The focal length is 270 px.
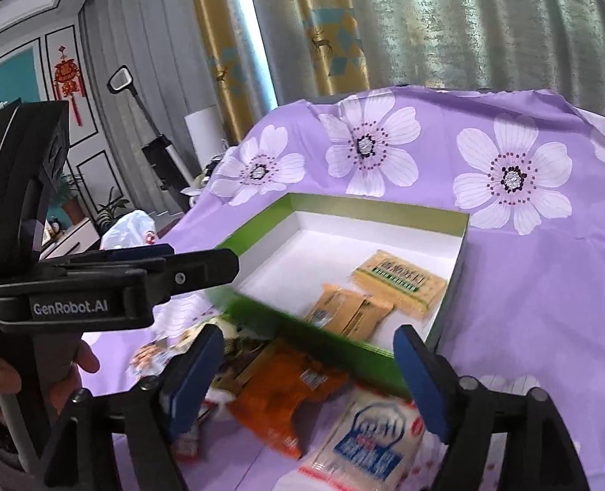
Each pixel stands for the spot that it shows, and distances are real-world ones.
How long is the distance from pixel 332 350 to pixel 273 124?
611mm

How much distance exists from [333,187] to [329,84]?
524mm

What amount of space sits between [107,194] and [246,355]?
8.174 ft

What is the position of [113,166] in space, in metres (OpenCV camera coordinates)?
(-1.715, -0.735, 1.936)

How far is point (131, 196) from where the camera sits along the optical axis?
2.119 metres

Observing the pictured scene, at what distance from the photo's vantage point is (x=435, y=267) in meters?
0.302

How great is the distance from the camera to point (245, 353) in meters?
0.215

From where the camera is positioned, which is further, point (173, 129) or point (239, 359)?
point (173, 129)

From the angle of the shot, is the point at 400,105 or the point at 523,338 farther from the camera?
the point at 400,105

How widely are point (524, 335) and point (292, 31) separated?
45.66 inches

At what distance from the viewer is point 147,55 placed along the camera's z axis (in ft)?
3.741

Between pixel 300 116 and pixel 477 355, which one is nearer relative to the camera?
pixel 477 355

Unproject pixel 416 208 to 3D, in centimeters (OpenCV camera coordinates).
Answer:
(13.6, -4.5, 30.0)

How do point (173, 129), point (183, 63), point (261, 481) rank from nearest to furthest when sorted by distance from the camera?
1. point (261, 481)
2. point (183, 63)
3. point (173, 129)

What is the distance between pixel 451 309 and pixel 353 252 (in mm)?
160

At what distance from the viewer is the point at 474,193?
0.398m

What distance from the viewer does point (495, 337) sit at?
198 millimetres

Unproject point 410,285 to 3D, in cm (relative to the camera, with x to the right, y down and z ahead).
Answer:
(11.5, 4.2, 26.7)

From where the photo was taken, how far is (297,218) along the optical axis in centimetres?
43.9

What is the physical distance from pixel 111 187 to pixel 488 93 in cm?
263.3

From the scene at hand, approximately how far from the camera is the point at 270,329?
24.9 cm

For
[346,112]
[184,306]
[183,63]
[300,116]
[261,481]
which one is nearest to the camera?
[261,481]

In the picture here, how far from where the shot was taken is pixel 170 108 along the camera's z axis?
132.1cm
